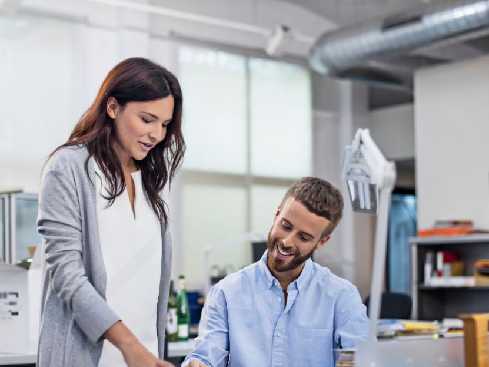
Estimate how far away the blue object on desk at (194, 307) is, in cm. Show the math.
Edges: (193, 290), (197, 323)
Physical size: about 26.5 cm
Size in the image = sqrt((197 - 193)^2 + (323 - 290)^2) = 33 px
Focal length: about 770 px
Distance from the camera = focal length * physical size / size in the image = 770 * 26.5 / 33 = 618.3 cm
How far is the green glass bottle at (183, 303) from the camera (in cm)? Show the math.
Edges: (182, 275), (183, 340)
Physical size: about 31.6 cm
Size in the image = sqrt((183 - 182)^2 + (340 - 275)^2) = 65 px
Distance from the camera = focal length * physical size / size in the image = 770 * 31.6 / 65 = 374.3 cm
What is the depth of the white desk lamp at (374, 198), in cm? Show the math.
Edges: (370, 135), (370, 337)
Physical size: about 35.9 cm
Size in the image = 337 - 135 = 202 px
Distance from the camera = focal length * physical size / size in the image = 770 * 35.9 / 202 = 136.8 cm
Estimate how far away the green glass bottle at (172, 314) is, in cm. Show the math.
Edges: (171, 280), (171, 341)
Physical size: about 28.5 cm
Size in the image = 341 - 280 = 61 px
Distance from the camera = focal length * physical size / size in the image = 770 * 28.5 / 61 = 359.8 cm
